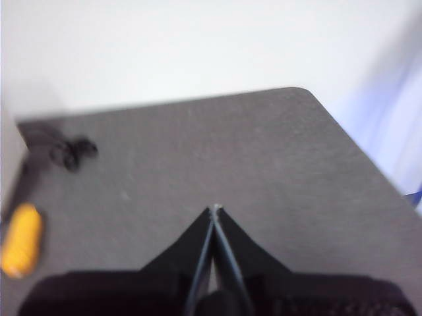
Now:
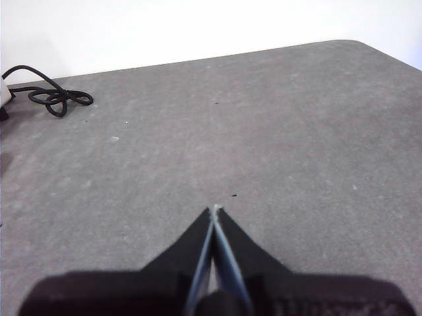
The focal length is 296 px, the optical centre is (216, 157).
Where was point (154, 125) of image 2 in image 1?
[153, 181]
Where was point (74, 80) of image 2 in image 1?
[74, 122]
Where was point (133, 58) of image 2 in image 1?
[124, 100]
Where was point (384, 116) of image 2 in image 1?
[315, 181]
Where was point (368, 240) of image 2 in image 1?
hidden
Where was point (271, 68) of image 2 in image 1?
[240, 119]
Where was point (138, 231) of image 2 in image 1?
hidden
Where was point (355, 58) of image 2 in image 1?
[303, 113]
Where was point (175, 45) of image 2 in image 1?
[160, 90]
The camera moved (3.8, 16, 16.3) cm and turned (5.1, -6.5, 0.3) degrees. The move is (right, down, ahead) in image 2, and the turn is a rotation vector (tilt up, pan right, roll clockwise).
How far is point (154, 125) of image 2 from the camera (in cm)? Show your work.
Match in image 1: (153, 181)
Lens distortion: small
With the camera's turn undone = (153, 181) rotated by (-5.1, 6.5, -0.3) degrees = (187, 207)
Shift in y = 207 − 125 = 82 px
Pixels from centre = 207 − 157 = 50 px
Depth = (focal length × move down − pixels from centre × move ahead) / shift = (296 × 16 − 50 × 16.3) / 82 = (4736 − 815) / 82 = 3921 / 82 = 47.8 cm
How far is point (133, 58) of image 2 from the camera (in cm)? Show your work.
Match in image 1: (124, 100)
Lens distortion: small
With the camera's turn undone = (124, 100) rotated by (-5.1, 6.5, -0.3) degrees = (160, 129)
Shift in y = 129 − 58 = 71 px
Pixels from centre = 129 − 157 = -28 px
Depth = (focal length × move down − pixels from centre × move ahead) / shift = (296 × 16 − (-28) × 16.3) / 71 = (4736 − (-456.4)) / 71 = 5192.4 / 71 = 73.1 cm
